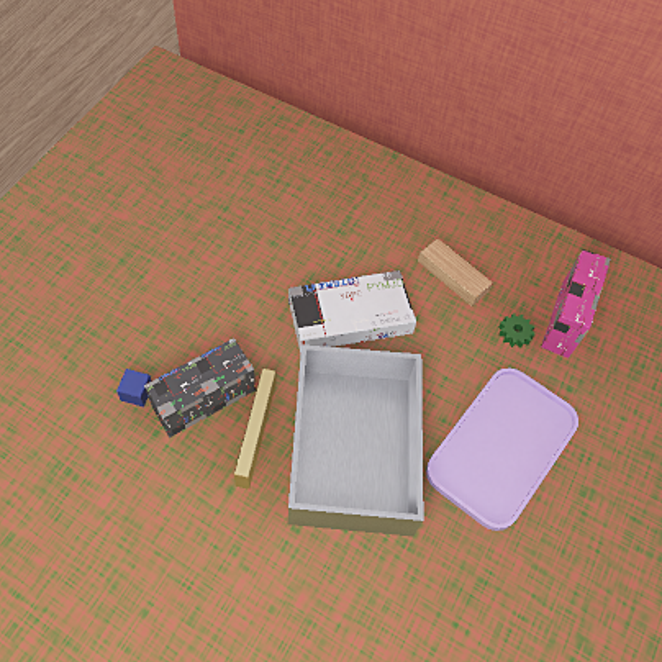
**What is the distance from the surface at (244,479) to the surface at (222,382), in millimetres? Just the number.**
101

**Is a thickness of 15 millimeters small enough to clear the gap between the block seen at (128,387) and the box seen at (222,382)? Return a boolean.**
False

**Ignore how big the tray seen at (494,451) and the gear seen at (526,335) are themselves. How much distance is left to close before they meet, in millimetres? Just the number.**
33

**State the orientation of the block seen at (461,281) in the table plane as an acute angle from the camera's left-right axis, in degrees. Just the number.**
46

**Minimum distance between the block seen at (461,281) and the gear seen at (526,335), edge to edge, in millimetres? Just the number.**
37

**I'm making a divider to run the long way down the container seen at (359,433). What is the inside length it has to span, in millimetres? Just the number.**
164

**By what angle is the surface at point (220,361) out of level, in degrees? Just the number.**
0

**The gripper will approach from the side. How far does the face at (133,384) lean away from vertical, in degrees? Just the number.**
89

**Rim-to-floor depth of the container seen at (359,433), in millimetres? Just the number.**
56

